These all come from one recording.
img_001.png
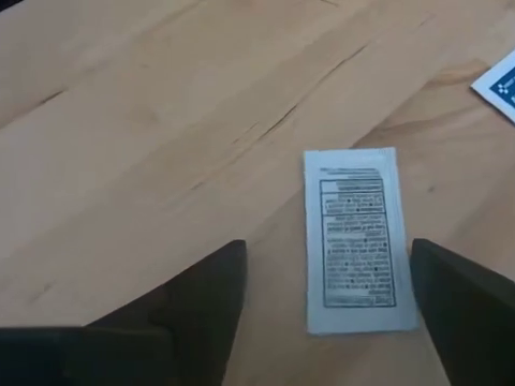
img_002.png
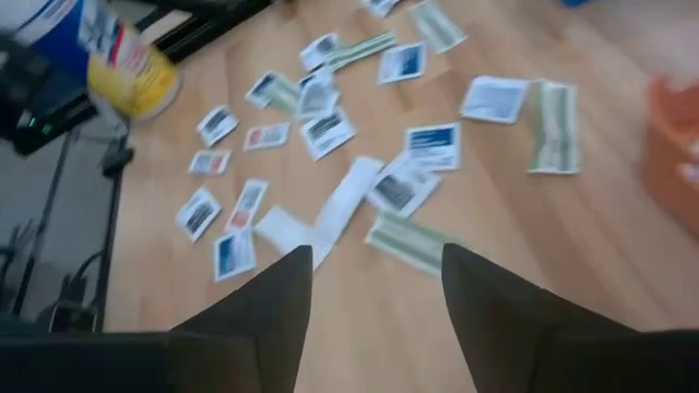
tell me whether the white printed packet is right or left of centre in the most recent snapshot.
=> right
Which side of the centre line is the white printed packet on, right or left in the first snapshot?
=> right
